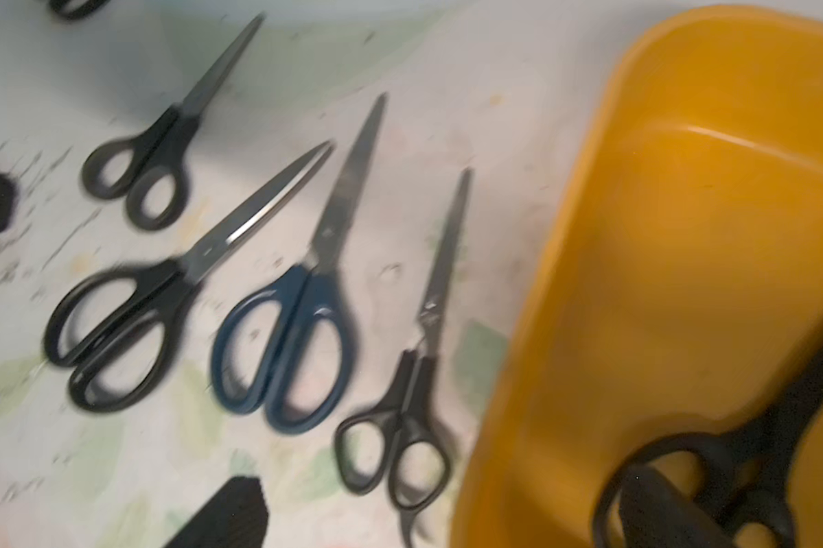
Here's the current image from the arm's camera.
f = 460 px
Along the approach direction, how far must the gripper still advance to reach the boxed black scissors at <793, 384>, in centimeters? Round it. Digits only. 8
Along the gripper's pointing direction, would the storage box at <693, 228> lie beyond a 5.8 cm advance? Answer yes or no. yes
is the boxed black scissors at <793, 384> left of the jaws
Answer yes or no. no
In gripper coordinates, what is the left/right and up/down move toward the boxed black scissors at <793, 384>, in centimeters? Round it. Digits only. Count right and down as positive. (15, 5)
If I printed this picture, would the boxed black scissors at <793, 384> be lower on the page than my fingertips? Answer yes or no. no
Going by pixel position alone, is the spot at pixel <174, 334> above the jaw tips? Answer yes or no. yes
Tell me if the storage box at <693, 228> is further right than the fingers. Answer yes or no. yes
